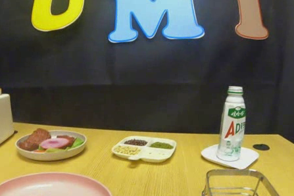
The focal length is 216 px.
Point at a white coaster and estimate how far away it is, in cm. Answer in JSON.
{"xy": [245, 159], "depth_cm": 45.1}
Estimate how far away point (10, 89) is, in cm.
91.6
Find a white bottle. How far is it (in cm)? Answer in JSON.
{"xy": [232, 123], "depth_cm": 43.6}
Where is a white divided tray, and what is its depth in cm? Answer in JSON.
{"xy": [145, 148], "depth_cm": 55.9}
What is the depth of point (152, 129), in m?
0.784
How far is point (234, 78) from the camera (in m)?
0.660
